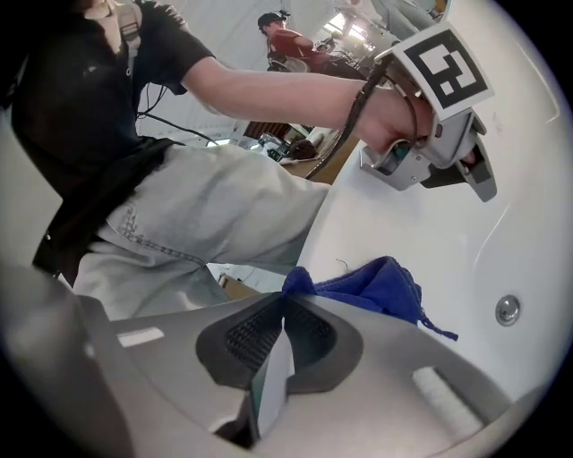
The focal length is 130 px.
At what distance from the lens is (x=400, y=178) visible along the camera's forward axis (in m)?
0.124

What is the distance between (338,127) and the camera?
121 millimetres

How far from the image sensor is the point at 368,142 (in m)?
0.128

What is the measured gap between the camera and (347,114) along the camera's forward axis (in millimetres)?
108

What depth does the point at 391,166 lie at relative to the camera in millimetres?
124

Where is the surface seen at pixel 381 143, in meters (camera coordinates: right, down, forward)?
(0.110, -0.098, 0.119)

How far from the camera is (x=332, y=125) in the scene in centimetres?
12.1

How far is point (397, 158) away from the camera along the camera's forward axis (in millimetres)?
115

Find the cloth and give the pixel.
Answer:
[377, 287]

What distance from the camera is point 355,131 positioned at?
0.406 ft
